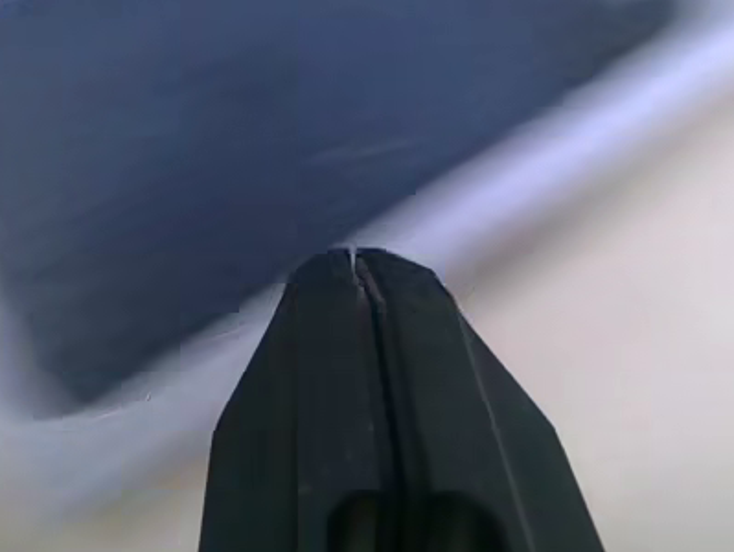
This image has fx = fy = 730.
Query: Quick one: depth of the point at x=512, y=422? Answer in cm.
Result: 7 centimetres
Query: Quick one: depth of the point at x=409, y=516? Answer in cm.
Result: 6 centimetres
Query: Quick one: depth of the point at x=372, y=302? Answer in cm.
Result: 8 centimetres
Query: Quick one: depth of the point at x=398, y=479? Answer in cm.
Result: 6 centimetres
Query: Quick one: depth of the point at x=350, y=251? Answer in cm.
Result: 9 centimetres
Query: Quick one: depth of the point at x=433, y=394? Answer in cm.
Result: 7 centimetres
